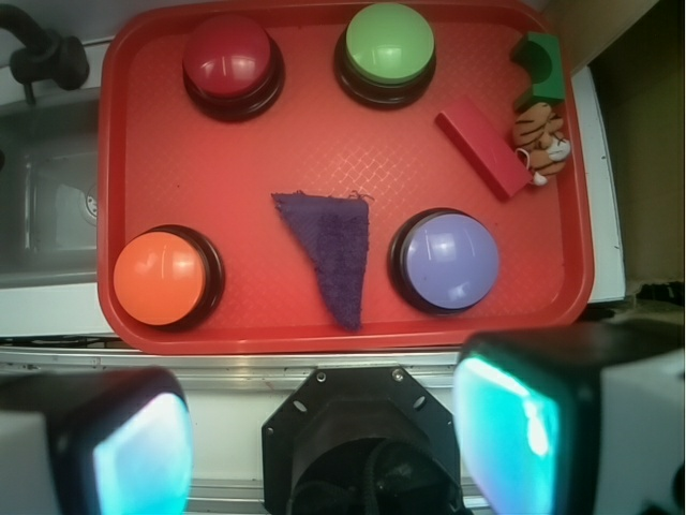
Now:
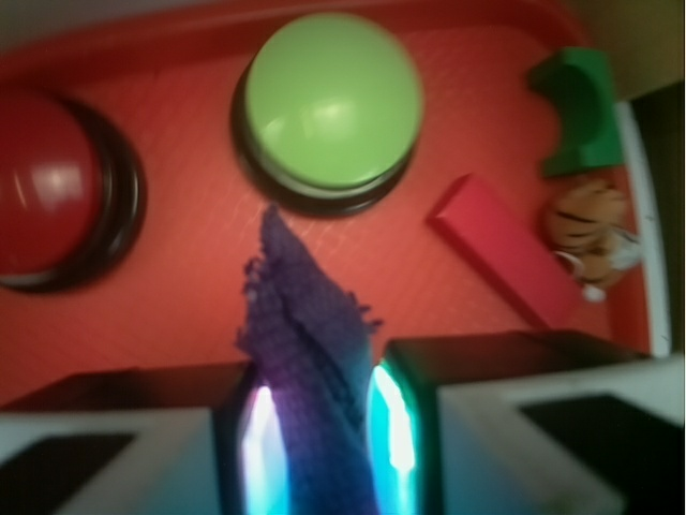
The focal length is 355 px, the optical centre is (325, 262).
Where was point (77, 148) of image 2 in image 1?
[261, 47]
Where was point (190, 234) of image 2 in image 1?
[302, 106]
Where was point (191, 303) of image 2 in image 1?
[295, 141]
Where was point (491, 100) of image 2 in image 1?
[486, 63]
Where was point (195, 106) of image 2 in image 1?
[316, 45]
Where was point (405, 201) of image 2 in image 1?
[424, 109]
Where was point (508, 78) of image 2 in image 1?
[499, 53]
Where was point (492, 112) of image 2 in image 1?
[485, 69]
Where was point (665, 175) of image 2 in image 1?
[606, 119]
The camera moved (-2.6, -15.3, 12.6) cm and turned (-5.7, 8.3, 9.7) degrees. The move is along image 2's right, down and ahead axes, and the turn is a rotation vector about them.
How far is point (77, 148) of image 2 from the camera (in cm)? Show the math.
Same point in image 1: (261, 47)
Lens distortion: too large to triangulate
Depth ~ 14.3 cm
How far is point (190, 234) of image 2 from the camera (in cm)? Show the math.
Same point in image 1: (302, 106)
Lens distortion: small
Corrected for the turn = (302, 106) rotated by (5.7, -8.3, -9.7) degrees = (216, 68)
Shift in y = 68 - 234 = -166 px
Pixels from centre = 68 - 262 = -194 px
Depth = (focal length * move down - pixels from centre * move ahead) / shift = (355 * (-15.3) - (-194) * 12.6) / (-166) = (-5431.5 - (-2444.4)) / (-166) = -2987.1 / (-166) = 18.0 cm
